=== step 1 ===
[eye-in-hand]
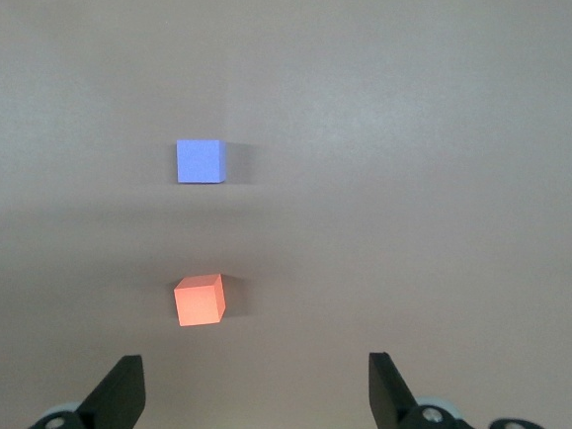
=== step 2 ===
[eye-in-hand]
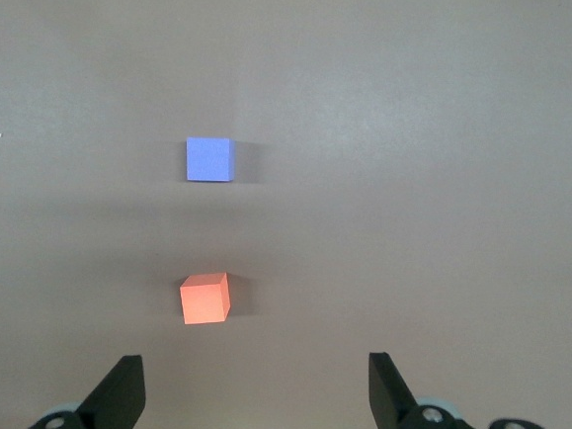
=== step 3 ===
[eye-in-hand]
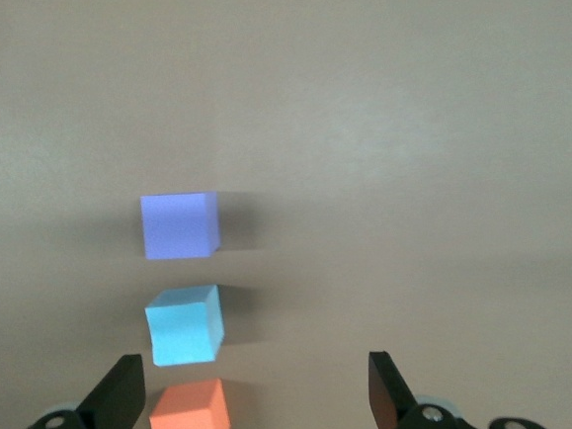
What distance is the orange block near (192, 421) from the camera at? 37.5 centimetres
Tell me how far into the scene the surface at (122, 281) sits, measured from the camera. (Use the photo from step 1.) 63.2 centimetres
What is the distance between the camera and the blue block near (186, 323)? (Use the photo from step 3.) 36.2 centimetres
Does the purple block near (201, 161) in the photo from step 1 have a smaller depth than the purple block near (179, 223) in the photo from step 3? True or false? false
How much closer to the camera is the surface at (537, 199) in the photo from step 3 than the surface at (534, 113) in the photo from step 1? 18.0 centimetres
